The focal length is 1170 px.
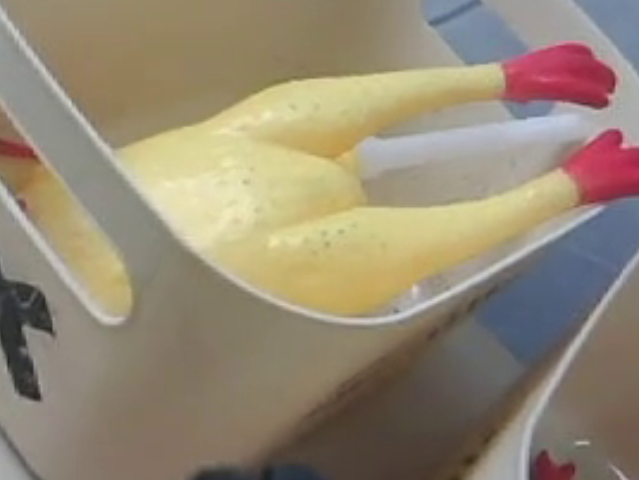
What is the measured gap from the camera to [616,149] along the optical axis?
0.400 metres

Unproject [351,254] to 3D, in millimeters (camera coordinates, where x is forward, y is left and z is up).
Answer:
(369, -10, -4)

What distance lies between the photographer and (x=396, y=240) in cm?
37.2

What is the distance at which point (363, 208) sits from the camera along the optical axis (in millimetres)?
379

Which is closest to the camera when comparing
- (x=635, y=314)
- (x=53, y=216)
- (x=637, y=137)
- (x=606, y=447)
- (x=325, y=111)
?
(x=53, y=216)

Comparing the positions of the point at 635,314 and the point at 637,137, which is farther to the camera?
the point at 635,314

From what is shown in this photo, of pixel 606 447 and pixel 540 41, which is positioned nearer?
pixel 540 41

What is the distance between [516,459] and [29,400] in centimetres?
15.8

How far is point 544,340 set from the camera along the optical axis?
22.63 inches

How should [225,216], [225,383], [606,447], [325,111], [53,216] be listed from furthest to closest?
1. [606,447]
2. [325,111]
3. [225,216]
4. [53,216]
5. [225,383]

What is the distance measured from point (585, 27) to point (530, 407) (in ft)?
0.659

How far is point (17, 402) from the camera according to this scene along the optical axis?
376mm

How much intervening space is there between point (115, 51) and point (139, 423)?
0.166m

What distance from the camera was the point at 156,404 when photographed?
1.099 ft

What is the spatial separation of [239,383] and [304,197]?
8.1 centimetres

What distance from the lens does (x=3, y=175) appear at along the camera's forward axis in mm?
347

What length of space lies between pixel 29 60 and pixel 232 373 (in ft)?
0.324

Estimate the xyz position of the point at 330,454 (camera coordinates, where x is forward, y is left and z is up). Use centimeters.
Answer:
(46.0, -0.4, -8.4)

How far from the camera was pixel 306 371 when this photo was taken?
1.051 ft

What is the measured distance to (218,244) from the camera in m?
0.364

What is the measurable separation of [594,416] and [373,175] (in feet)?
0.493

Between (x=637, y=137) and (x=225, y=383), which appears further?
(x=637, y=137)

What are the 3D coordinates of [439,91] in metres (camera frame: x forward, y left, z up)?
(0.411, -0.042, 0.051)
